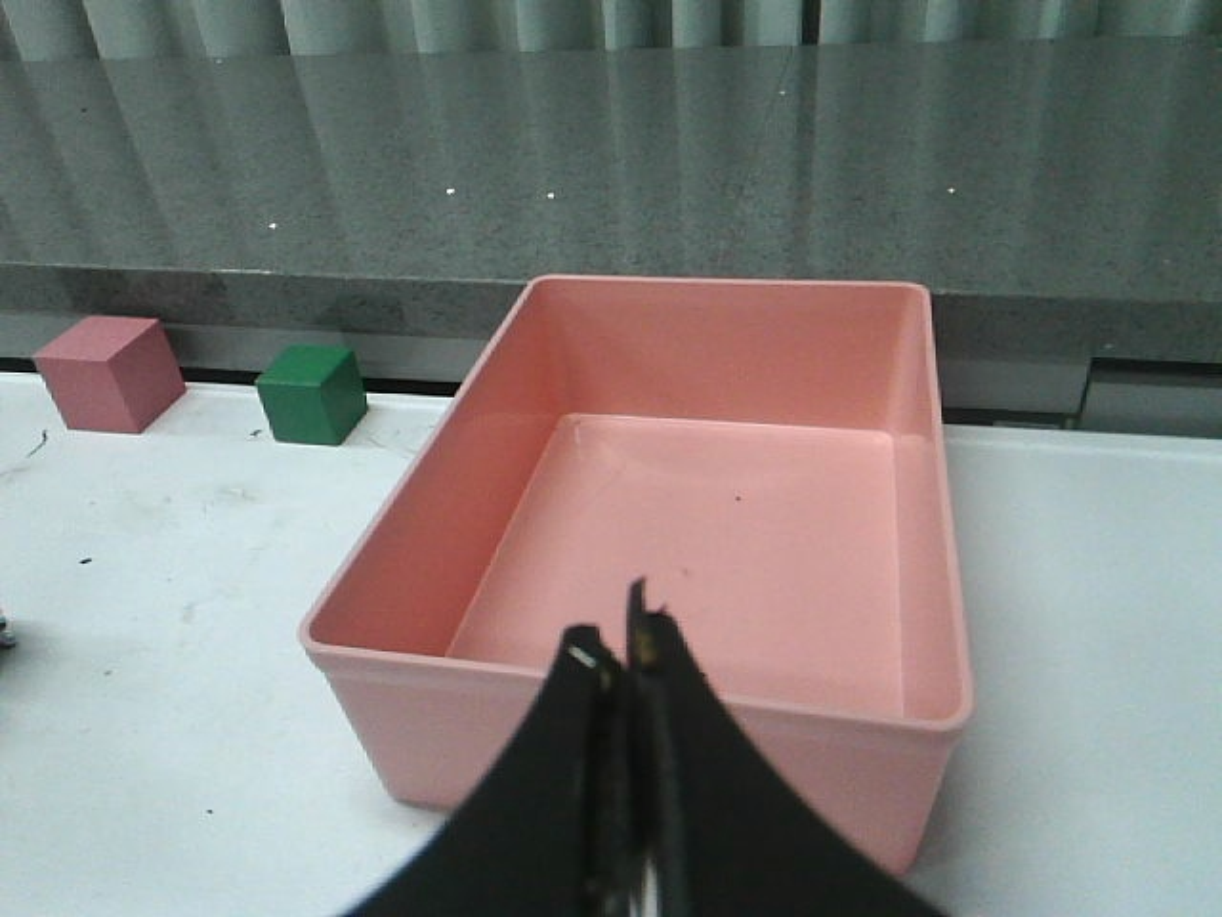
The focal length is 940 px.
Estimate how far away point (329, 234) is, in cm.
69.9
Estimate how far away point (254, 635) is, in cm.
49.6
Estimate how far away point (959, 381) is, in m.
0.59
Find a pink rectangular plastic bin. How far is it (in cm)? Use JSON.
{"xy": [728, 440], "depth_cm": 59.9}
